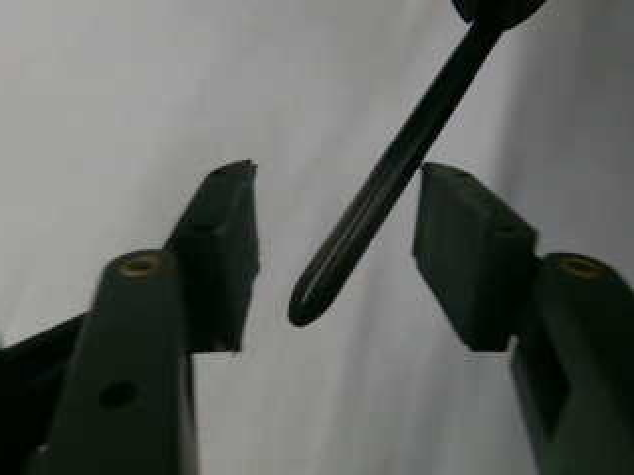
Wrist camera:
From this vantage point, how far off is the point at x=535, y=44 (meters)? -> about 0.185 m
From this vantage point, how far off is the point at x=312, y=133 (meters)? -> about 0.196 m
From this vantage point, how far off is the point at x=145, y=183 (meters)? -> about 0.209 m
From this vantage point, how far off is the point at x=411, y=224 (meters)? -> about 0.173 m
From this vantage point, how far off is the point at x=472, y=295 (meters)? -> about 0.086 m
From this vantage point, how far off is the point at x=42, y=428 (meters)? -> about 0.070 m
